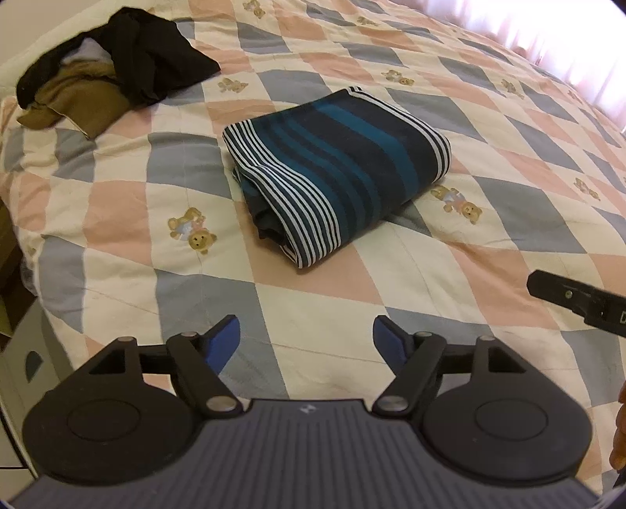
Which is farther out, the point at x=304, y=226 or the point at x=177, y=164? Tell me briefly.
That would be the point at x=177, y=164.

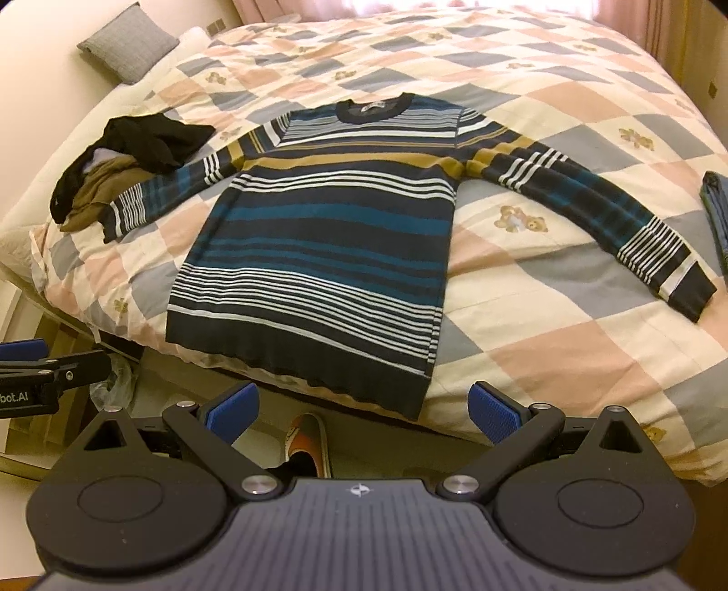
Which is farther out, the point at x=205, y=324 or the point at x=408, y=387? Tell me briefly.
That would be the point at x=205, y=324.

